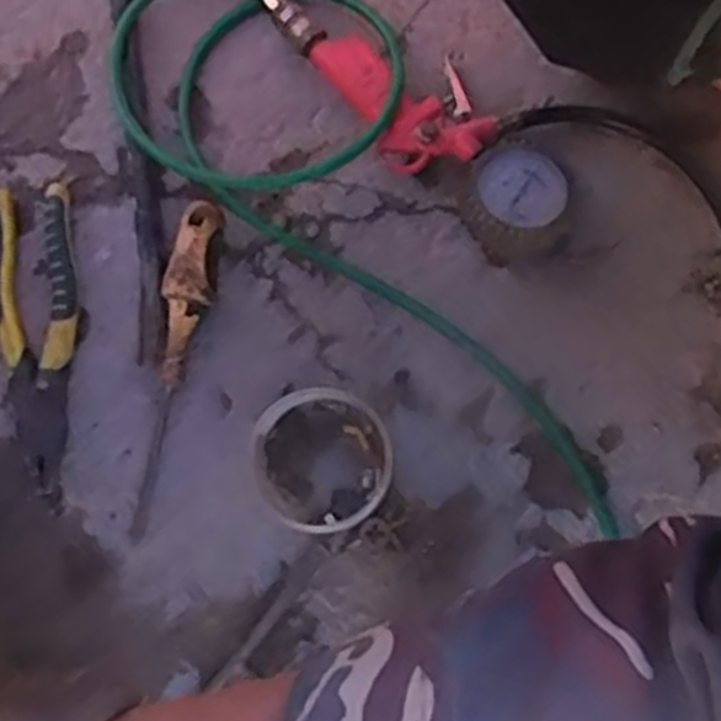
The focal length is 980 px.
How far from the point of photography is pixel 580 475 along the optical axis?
614 millimetres

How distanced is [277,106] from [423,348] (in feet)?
0.642

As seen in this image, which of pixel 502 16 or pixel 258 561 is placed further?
pixel 502 16

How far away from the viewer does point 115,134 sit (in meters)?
0.668

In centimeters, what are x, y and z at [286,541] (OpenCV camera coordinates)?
(-4.6, 11.3, 61.3)

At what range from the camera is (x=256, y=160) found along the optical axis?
2.184 feet

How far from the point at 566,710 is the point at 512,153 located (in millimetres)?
403

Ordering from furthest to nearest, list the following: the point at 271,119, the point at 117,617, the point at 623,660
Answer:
the point at 271,119 → the point at 117,617 → the point at 623,660

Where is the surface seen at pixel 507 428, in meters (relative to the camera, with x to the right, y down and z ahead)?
(0.094, 0.044, 0.625)

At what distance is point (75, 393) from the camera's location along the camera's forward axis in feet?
2.081

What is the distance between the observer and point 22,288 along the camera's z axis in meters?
0.655

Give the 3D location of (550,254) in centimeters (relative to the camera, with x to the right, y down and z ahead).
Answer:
(12.5, -7.0, 63.9)

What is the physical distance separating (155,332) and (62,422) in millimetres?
81

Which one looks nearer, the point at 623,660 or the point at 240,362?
the point at 623,660

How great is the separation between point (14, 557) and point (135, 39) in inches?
13.68

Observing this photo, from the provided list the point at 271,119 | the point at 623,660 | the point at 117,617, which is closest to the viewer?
the point at 623,660

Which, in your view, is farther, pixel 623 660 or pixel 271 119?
pixel 271 119

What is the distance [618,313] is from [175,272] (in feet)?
0.933

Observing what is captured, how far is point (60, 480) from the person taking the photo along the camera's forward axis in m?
0.627

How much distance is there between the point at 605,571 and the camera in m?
0.338

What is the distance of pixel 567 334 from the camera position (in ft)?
2.076

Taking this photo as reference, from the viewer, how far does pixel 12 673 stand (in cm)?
59.1

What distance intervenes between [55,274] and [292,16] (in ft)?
0.754
